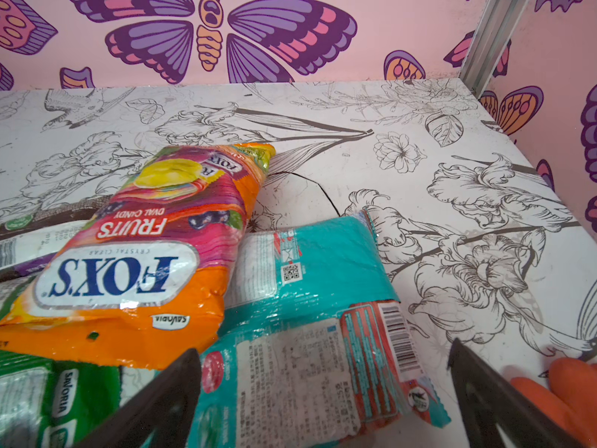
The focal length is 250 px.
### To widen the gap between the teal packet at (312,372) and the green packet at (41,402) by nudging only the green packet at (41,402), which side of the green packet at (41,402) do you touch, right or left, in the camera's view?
right

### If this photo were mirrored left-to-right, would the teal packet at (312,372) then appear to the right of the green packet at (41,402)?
no

